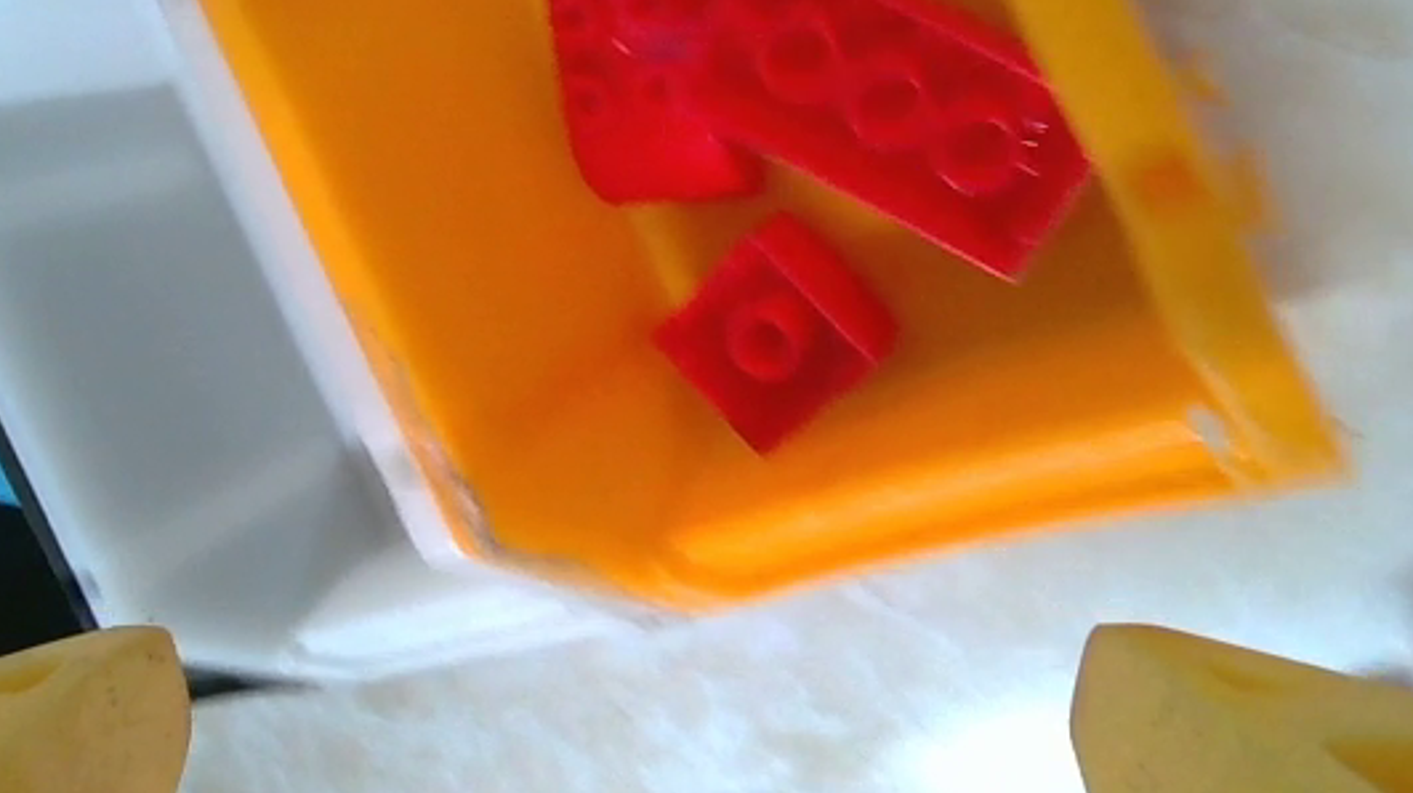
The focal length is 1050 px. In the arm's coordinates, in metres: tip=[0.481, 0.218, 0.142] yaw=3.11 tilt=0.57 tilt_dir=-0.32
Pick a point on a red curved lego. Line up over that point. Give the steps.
Red curved lego: at (626, 19)
Where the gripper would land: (970, 313)
Error right in the picture ≈ -0.061 m
Error up in the picture ≈ 0.052 m
Picture right, in the arm's axes = (cos(yaw), sin(yaw)) = (cos(3.11), sin(3.11)) = (-1.000, 0.032)
Picture up, in the arm's axes = (-sin(yaw), cos(yaw)) = (-0.032, -1.000)
Move = error right × picture right + error up × picture up = -0.061 × (-1.000, 0.032) + 0.052 × (-0.032, -1.000) = (0.059, -0.054) m
New position = tip + move = (0.481, 0.218) + (0.059, -0.054) = (0.540, 0.164) m
Distance to move = √(0.059² + (-0.054)²) = 0.080 m
Lined up already (within 0.02 m)? 0.080 ≥ 0.02, so no
